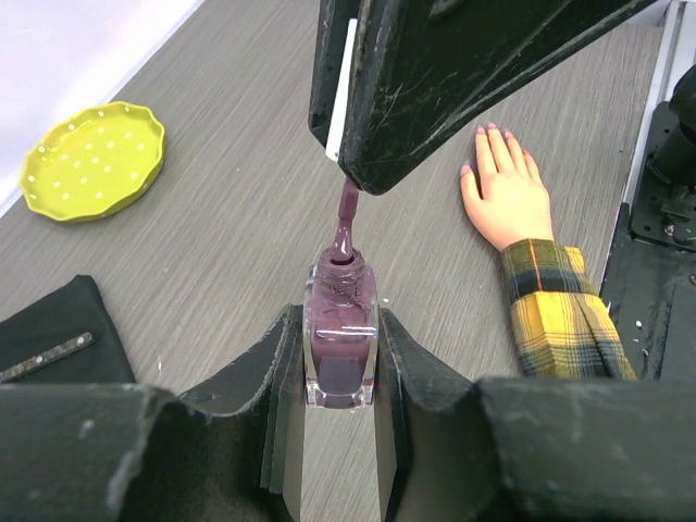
In terms of distance to the camera, between the purple brush stem near (x=348, y=218) and the nails near (x=493, y=126) the larger belongs to the nails.
Checking the spot at (x=88, y=362) against the spot at (x=340, y=19), the one with less depth is the spot at (x=340, y=19).
The estimated depth of the spot at (x=594, y=67) from the camera is twenty-two inches.
From where the picture was taken, the spot at (x=108, y=335) is about seventeen inches away.
